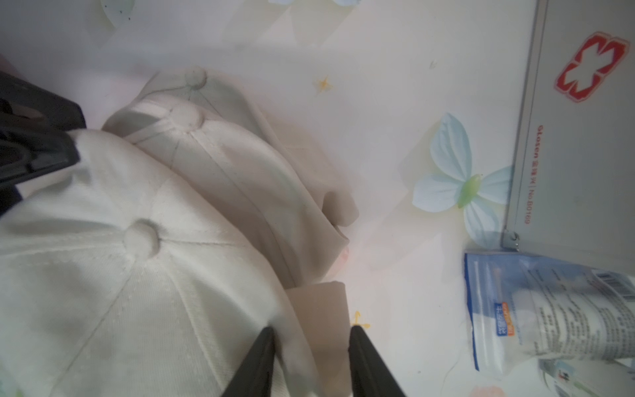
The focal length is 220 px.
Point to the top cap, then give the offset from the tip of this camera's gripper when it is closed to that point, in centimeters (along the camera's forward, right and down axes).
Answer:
(138, 275), offset (0.0, -7.5, -2.4)

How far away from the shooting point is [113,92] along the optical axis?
0.216 metres

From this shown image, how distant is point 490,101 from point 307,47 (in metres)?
0.175

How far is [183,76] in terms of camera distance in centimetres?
16.5

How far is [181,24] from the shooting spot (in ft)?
0.700

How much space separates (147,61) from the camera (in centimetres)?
21.3

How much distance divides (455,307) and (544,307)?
6.1cm

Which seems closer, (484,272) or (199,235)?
(199,235)

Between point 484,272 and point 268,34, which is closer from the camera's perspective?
point 484,272

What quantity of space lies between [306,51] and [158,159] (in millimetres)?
164

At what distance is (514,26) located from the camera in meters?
0.201

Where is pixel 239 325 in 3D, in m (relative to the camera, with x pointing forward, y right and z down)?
(0.092, -0.030, 0.045)

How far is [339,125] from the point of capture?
8.23 inches

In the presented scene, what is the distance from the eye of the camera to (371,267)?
0.689ft

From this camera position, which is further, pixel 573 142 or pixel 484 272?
pixel 484 272

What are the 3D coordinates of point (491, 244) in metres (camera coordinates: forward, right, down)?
(0.204, 0.166, 0.032)

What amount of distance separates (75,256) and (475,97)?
0.978ft

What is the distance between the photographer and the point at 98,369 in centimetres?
8.9
